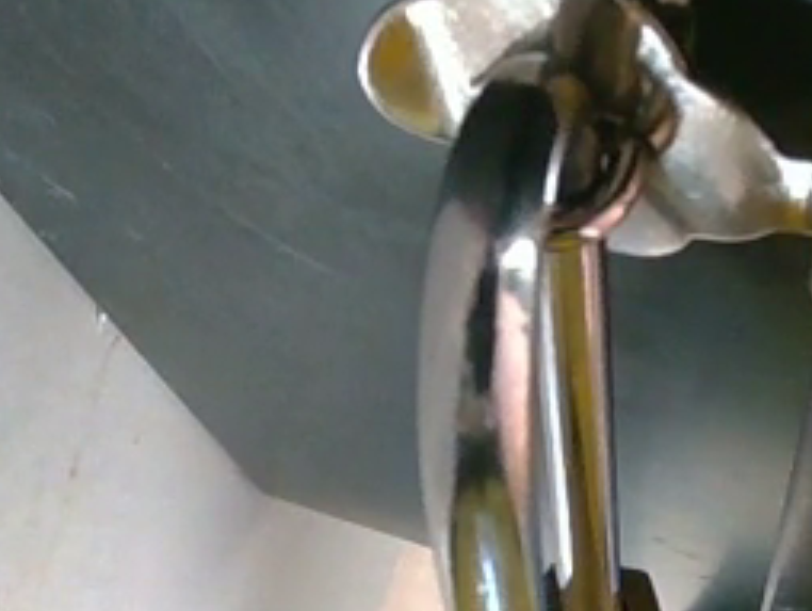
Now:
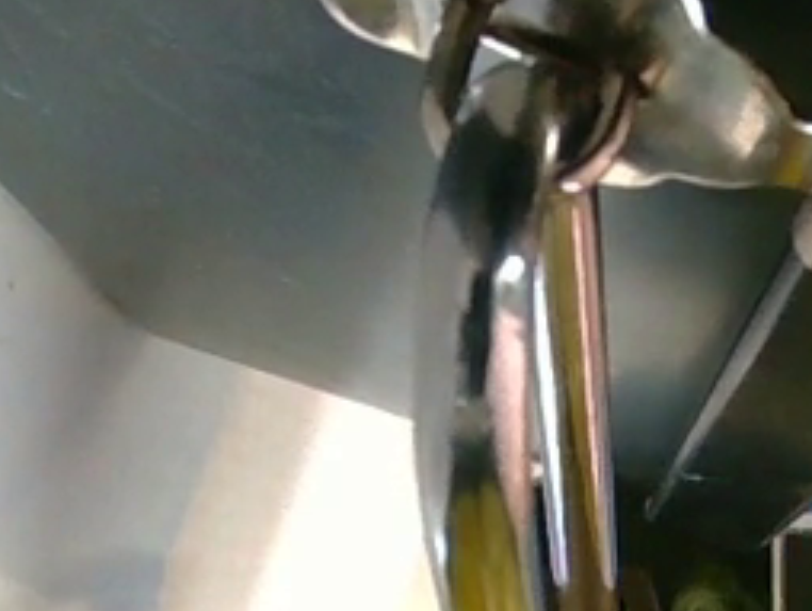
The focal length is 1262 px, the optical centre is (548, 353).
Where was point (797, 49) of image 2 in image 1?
moved
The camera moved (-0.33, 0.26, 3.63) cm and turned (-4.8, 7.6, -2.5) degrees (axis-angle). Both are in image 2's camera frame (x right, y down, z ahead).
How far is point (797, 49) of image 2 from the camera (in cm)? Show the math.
Same point in image 1: it moved, so can't triangulate
Depth ≈ 6.9 cm
